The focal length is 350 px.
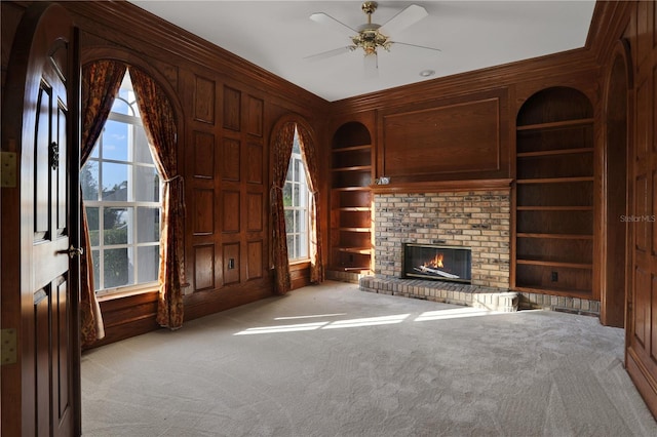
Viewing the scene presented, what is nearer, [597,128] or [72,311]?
[72,311]

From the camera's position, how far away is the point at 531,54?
424 cm

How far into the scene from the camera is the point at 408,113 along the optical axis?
545 cm

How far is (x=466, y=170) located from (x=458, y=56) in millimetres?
1530

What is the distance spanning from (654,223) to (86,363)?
13.3 ft

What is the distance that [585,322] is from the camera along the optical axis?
3.84 meters

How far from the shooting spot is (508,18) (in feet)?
11.1

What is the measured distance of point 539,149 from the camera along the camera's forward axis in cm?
468

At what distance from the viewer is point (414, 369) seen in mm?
2695

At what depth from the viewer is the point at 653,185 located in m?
2.13

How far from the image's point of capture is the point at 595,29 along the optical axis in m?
3.50

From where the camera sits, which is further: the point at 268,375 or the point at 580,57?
the point at 580,57

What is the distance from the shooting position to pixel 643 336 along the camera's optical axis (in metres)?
2.37

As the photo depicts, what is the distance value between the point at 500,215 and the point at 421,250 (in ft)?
4.07

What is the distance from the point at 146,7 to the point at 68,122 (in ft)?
6.74

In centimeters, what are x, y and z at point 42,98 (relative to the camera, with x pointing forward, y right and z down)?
(139, -112, -47)

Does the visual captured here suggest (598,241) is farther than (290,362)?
Yes

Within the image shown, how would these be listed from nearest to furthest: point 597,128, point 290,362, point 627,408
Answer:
point 627,408, point 290,362, point 597,128

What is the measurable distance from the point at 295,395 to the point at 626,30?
3794 millimetres

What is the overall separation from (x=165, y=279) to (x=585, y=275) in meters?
4.90

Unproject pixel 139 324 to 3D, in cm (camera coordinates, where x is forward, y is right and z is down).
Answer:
(346, -184, 103)

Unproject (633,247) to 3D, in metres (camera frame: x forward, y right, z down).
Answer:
(2.55, 2.19, 0.21)

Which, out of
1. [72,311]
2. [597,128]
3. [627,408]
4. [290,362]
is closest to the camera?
[72,311]
